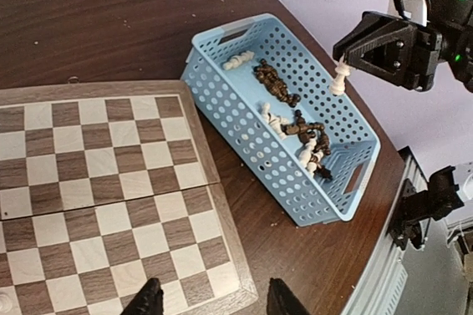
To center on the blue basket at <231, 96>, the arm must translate right.
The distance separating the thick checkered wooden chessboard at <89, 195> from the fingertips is 19.6 cm.
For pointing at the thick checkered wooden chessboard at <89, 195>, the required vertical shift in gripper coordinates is down.
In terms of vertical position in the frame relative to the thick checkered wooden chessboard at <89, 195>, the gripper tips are further down.
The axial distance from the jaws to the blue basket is 26.0 cm.
